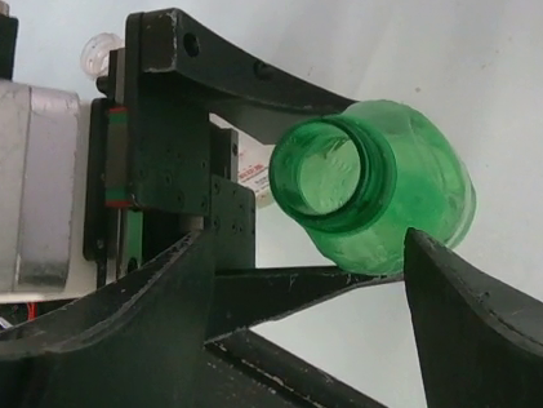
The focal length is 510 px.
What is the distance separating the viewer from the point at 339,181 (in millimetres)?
144

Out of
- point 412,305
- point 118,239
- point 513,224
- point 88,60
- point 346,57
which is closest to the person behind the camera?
point 412,305

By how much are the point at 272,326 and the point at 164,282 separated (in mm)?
345

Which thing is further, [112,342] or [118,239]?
[118,239]

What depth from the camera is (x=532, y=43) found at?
1.282 feet

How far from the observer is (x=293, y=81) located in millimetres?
192

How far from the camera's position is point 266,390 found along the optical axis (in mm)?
425

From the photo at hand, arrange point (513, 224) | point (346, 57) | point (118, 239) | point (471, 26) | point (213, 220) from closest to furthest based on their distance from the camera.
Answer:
point (118, 239)
point (213, 220)
point (513, 224)
point (471, 26)
point (346, 57)

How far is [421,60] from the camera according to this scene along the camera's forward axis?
42.7 cm

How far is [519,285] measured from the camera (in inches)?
14.25

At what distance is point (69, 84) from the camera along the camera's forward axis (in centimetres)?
59.8

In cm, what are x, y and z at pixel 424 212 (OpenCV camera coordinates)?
(4.7, 0.3, 15.1)

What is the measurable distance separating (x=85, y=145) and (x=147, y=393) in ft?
0.300

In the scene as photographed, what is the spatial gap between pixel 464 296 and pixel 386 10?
41.4 centimetres

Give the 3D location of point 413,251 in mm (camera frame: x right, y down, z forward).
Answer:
(37, 12, 129)

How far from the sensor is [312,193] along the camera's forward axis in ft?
0.464

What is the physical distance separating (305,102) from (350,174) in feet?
0.192

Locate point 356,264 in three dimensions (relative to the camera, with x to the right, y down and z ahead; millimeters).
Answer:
(28, 20, 166)

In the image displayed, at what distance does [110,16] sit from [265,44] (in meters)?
0.216

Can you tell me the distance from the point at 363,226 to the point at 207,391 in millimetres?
358

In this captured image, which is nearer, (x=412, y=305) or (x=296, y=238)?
(x=412, y=305)

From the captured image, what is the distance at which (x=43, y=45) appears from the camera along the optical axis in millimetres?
632

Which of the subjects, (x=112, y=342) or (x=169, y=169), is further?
(x=169, y=169)
